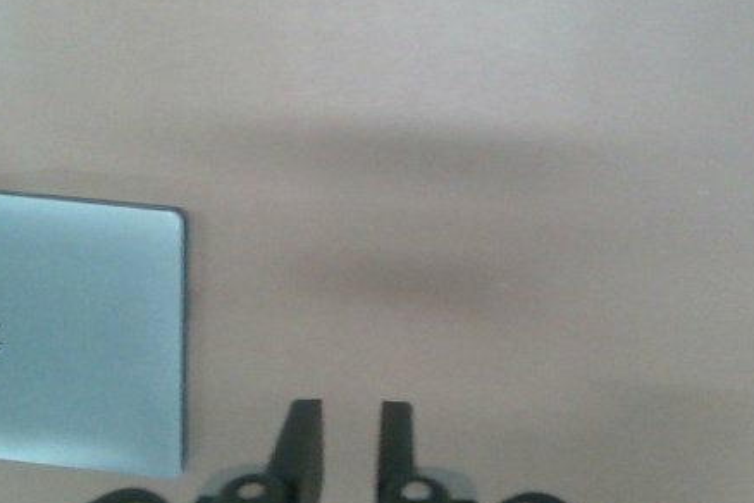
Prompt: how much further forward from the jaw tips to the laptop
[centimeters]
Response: 32.2 cm

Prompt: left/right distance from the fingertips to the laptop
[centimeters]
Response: 27.1 cm to the left

